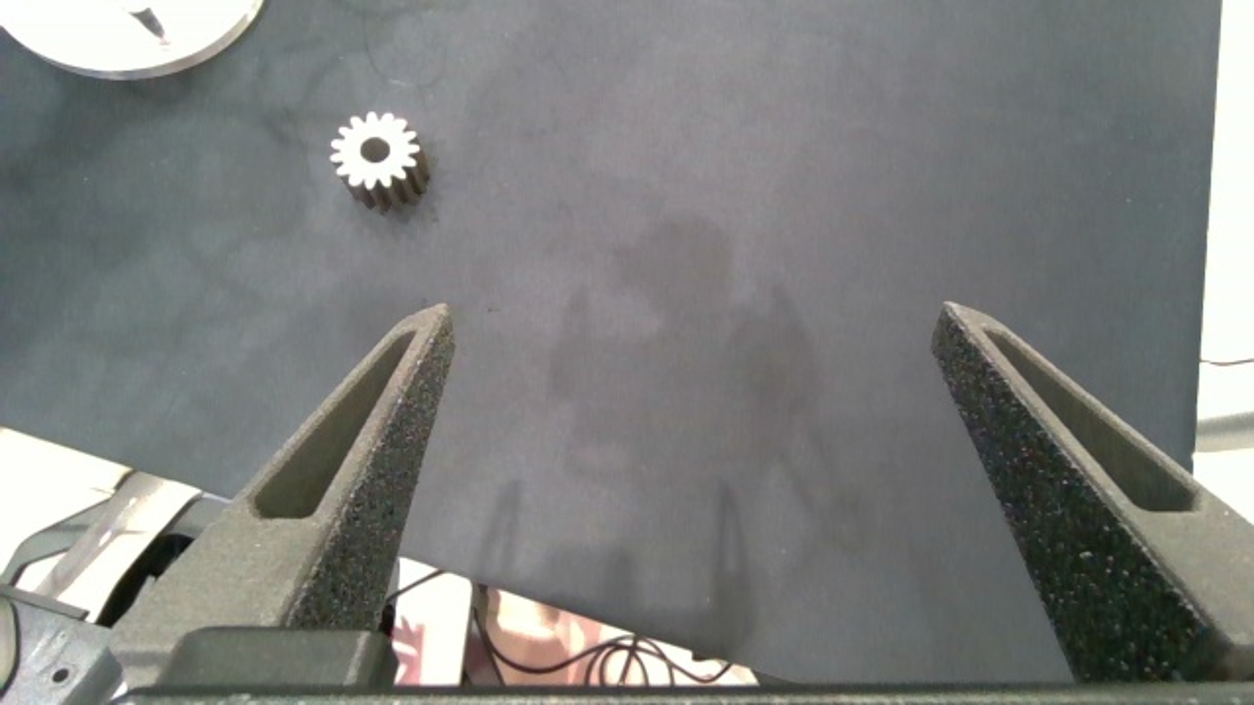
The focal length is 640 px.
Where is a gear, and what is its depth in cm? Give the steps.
Location: (381, 157)
Edges: (345, 186), (414, 137)
Apparent span = sqrt((414 - 345)**2 + (186 - 137)**2) = 85 px
Actual span ~ 4.1 cm
Distance = focal length * actual span / apparent span = 640 * 4.1 / 85 = 30.9 cm
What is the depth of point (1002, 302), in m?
0.347
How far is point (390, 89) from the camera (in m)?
0.346
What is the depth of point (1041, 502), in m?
0.091
